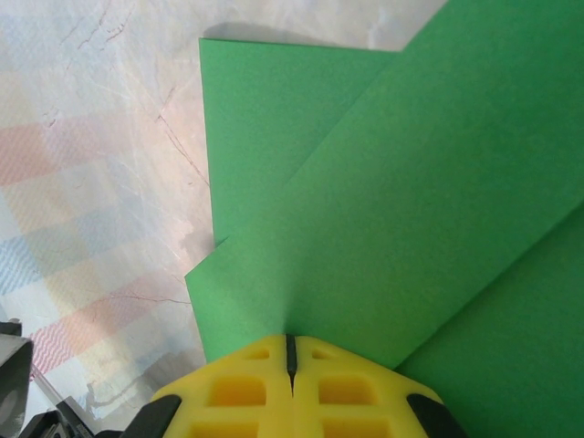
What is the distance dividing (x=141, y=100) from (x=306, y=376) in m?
0.083

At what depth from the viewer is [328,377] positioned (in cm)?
7.0

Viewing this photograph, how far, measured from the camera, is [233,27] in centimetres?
6.9

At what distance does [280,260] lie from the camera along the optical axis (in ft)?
0.276

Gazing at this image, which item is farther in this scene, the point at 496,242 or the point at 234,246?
the point at 234,246

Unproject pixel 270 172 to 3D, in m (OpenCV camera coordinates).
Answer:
(-0.004, -0.010, 0.077)

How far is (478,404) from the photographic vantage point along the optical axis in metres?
0.065

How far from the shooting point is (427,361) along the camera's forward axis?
2.70 inches

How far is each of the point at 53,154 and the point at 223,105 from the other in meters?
0.121

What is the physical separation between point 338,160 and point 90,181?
118 mm

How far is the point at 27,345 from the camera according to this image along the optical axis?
128mm

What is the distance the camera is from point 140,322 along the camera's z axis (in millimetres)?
168

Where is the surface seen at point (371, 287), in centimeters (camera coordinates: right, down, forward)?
(1.6, 1.3, 7.0)

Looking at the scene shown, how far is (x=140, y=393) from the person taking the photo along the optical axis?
0.705ft

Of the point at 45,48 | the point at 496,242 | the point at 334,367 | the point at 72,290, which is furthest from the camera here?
the point at 72,290

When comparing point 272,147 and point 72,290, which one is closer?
point 272,147

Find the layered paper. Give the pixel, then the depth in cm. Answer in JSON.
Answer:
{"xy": [392, 182], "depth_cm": 6.0}

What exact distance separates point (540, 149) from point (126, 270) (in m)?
0.152
